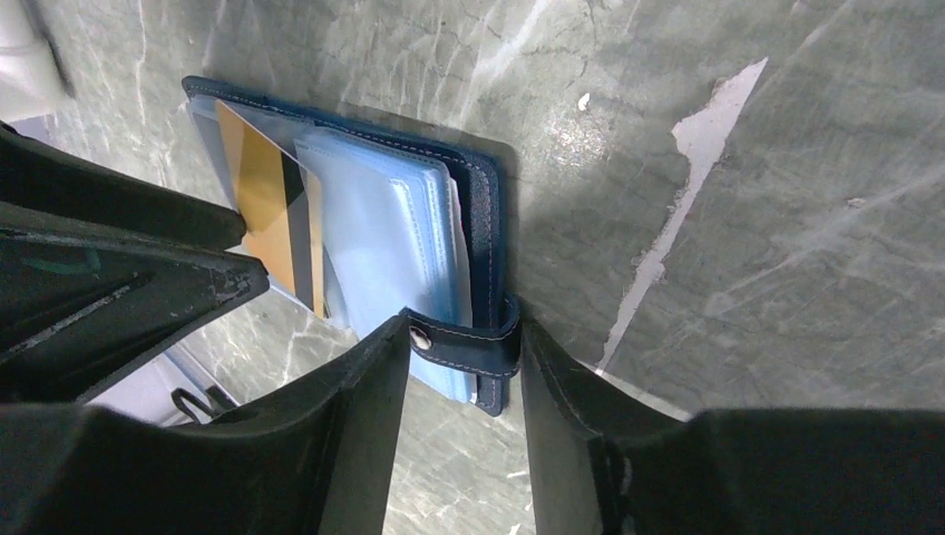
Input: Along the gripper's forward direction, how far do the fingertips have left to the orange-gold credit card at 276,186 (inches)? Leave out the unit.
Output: 2.2
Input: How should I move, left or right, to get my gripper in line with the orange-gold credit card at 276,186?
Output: left
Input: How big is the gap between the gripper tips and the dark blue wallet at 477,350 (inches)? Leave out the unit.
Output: 0.3
